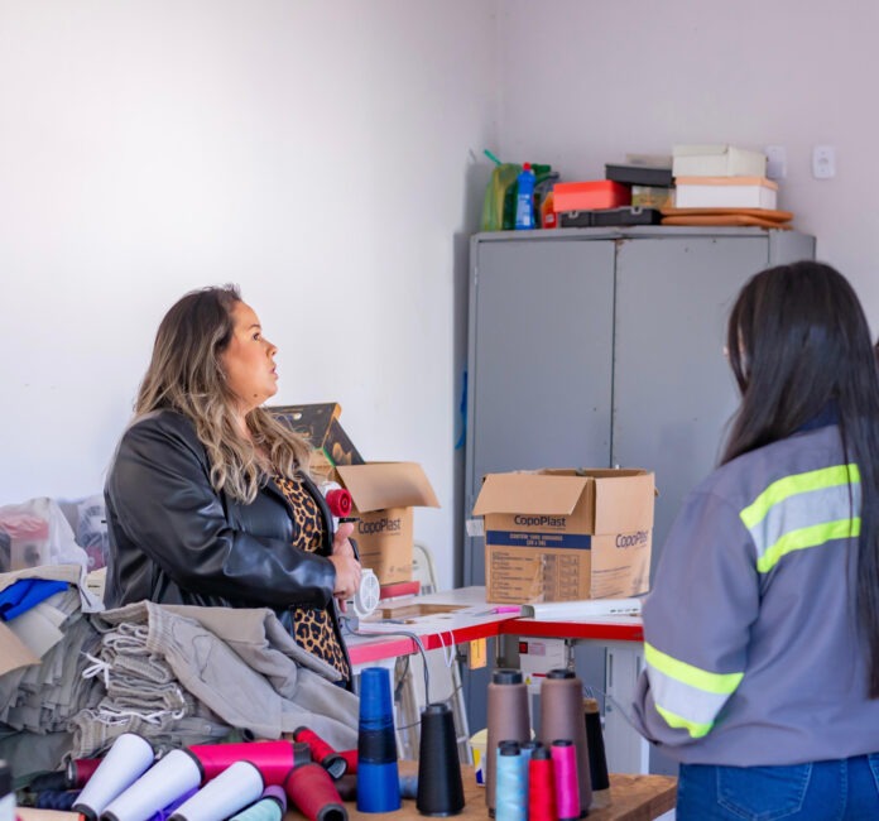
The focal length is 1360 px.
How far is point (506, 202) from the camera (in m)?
5.520
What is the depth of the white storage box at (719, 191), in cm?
502.3
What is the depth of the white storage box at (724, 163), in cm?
506.2
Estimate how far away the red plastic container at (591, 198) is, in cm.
523.4
